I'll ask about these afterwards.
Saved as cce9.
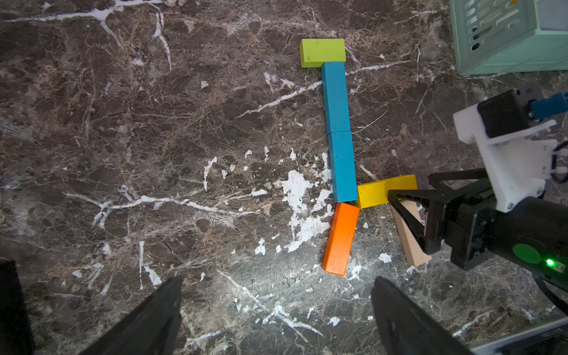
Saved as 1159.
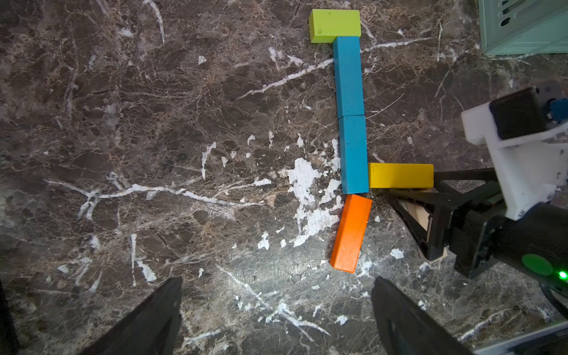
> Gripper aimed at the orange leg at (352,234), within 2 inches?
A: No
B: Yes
A
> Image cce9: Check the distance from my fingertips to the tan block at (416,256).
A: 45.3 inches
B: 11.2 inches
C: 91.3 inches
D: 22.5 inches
B
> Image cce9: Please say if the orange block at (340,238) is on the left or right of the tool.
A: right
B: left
A
